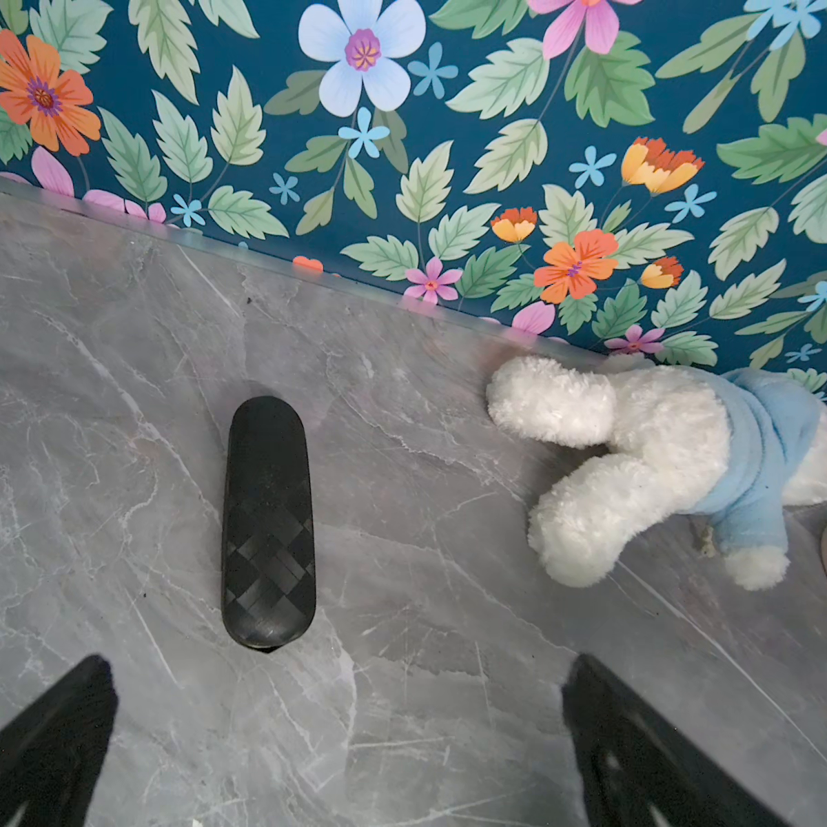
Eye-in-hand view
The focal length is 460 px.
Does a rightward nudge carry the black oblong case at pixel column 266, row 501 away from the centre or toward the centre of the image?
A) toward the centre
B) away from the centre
A

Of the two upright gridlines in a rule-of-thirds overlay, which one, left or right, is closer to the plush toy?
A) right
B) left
A

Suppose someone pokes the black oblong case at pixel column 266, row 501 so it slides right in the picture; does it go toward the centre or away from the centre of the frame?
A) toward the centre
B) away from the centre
A

